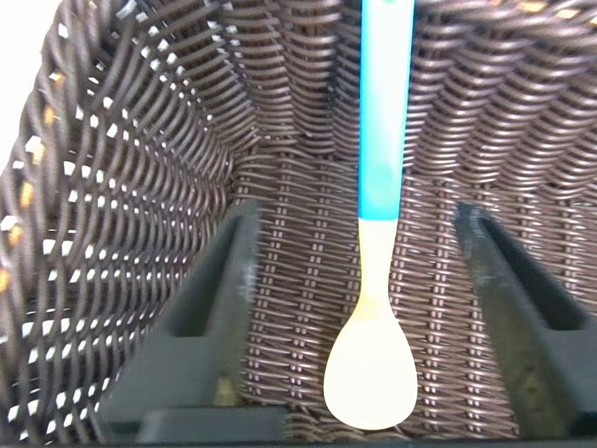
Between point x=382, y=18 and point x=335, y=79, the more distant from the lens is point x=335, y=79.
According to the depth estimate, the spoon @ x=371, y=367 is 17.7 centimetres from the camera.
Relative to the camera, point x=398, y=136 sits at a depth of 12.9 centimetres.
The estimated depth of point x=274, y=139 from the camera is 21.1 centimetres.
